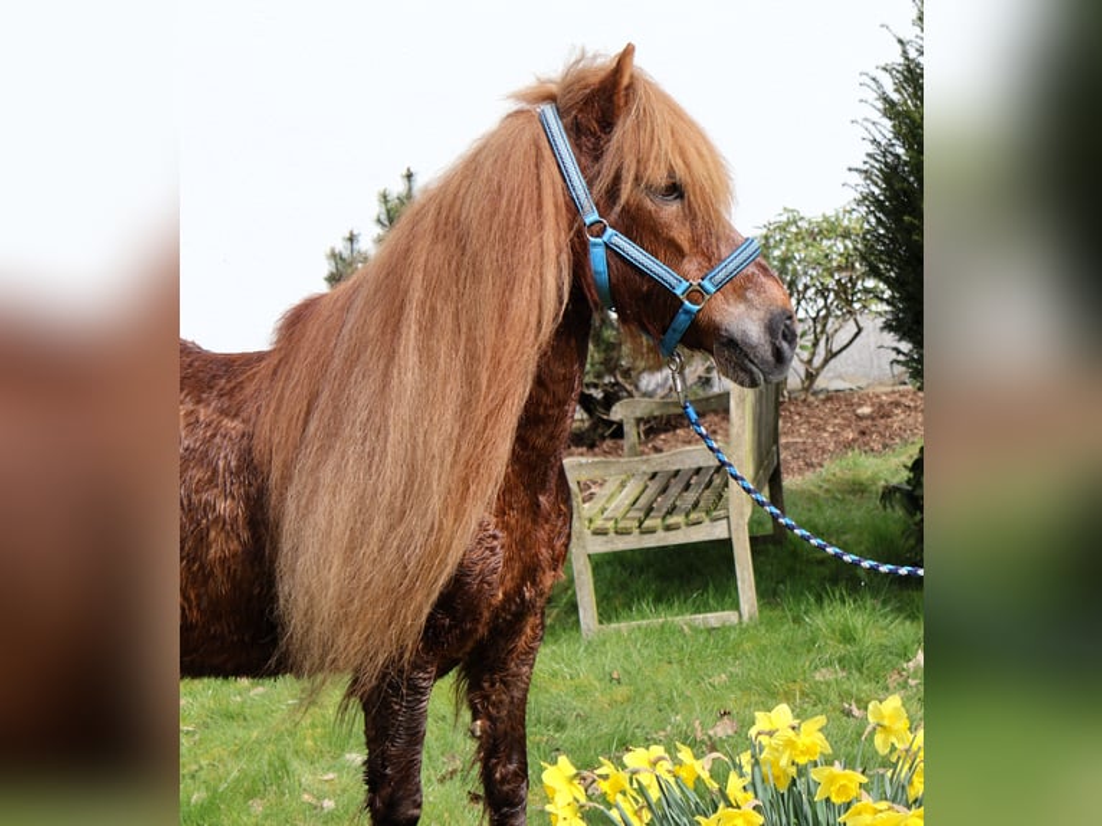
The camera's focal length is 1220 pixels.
Sanity check: how long is the halter cheek piece really? Roughly is fine.
37 cm
distance from camera to the halter cheek piece? Roughly is fine.
176 cm
